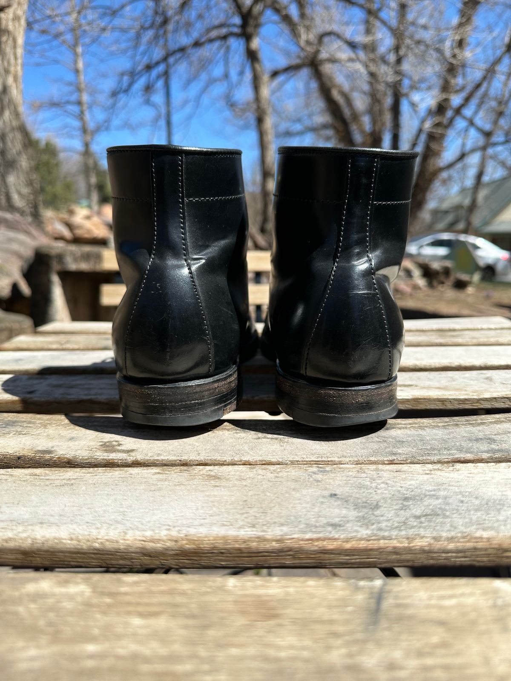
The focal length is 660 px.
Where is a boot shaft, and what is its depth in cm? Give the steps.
Location: (338, 261)
Opposite edges: (334, 380), (344, 149)
Apparent size = √((344 − 334)² + (380 − 149)²) = 231 px
Physical size ≈ 13.7 cm
Distance = focal length × physical size / apparent size = 660 × 13.7 / 231 = 39.1 cm
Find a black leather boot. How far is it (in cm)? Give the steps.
Location: (179, 282)
Opposite edges: (177, 147), (183, 425)
Apparent size = √((183 − 177)² + (425 − 147)²) = 278 px
Physical size ≈ 16.4 cm
Distance = focal length × physical size / apparent size = 660 × 16.4 / 278 = 38.9 cm
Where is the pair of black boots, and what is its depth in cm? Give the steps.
Location: (211, 281)
Opposite edges: (127, 289), (397, 273)
Apparent size = √((397 − 127)² + (289 − 273)²) = 270 px
Physical size ≈ 15.9 cm
Distance = focal length × physical size / apparent size = 660 × 15.9 / 270 = 38.9 cm
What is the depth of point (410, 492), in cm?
34.3
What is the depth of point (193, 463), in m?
0.369
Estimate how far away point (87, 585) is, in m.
0.299
